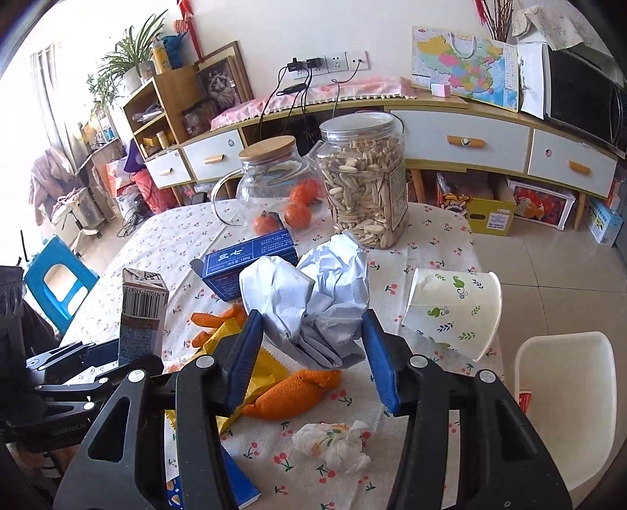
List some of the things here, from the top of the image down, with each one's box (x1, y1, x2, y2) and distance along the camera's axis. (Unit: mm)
- sunflower seed jar: [316, 111, 408, 248], 233 mm
- glass pitcher: [211, 136, 328, 235], 317 mm
- blue box: [201, 229, 298, 301], 250 mm
- white paper cup: [402, 269, 502, 361], 164 mm
- yellow snack wrapper: [165, 319, 290, 434], 195 mm
- crumpled white tissue: [292, 420, 371, 473], 129 mm

